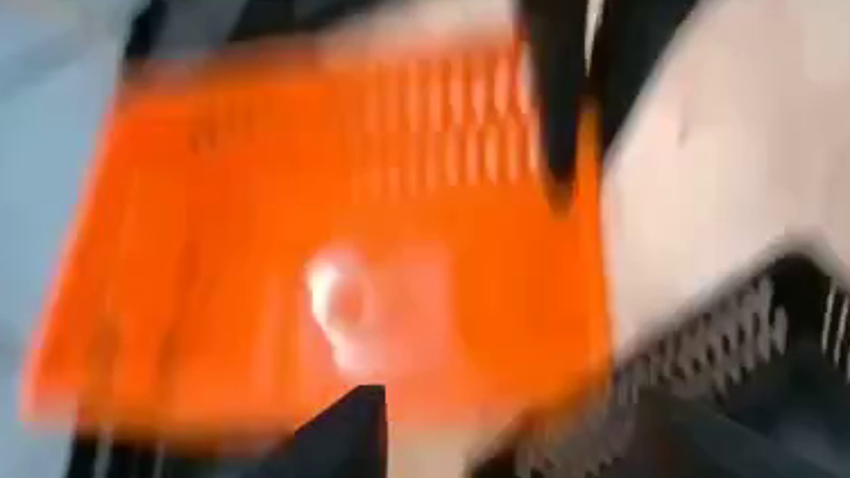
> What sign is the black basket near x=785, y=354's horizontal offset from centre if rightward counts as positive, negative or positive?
Positive
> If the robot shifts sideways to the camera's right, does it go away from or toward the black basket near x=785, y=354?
Toward
